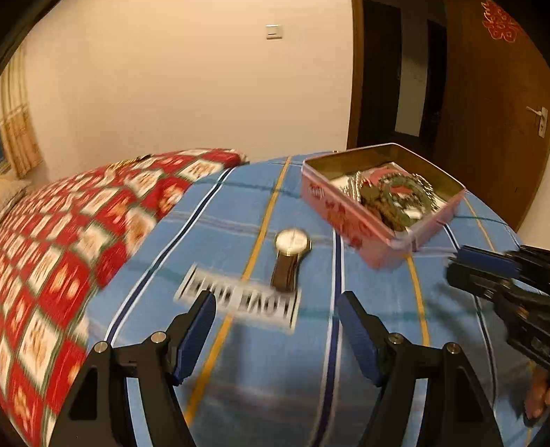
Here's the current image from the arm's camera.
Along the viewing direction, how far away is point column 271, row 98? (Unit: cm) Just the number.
114.1

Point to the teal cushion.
Not in frame.

